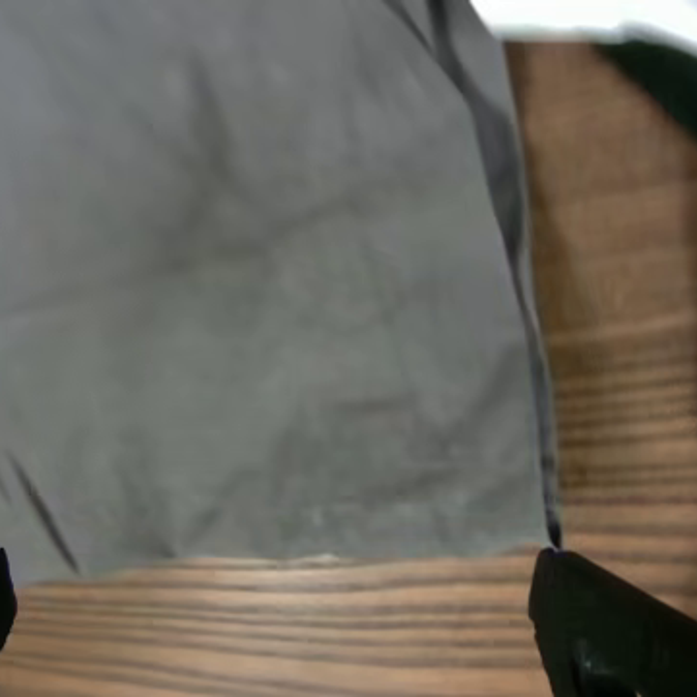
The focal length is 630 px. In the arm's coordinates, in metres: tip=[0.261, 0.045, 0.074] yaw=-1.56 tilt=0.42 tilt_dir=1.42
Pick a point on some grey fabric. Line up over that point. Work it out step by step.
Grey fabric: at (97, 310)
Spot straight below the gripper: (401, 372)
Offset right in the image ≈ -0.102 m
Offset up in the image ≈ 0.004 m
Image right, in the arm's axes = (cos(yaw), sin(yaw)) = (cos(-1.56), sin(-1.56)) = (0.011, -1.000)
Image up, in the arm's axes = (-sin(yaw), cos(yaw)) = (1.000, 0.011)
Move = offset right × image right + offset up × image up = -0.102 × (0.011, -1.000) + 0.004 × (1.000, 0.011) = (0.003, 0.102) m
Goal = tip + move = (0.261, 0.045) + (0.003, 0.102) = (0.264, 0.147) m
Length of the move = √(0.003² + 0.102²) = 0.102 m
Lined up before the move (within 0.02 m)? 0.102 ≥ 0.02, so no
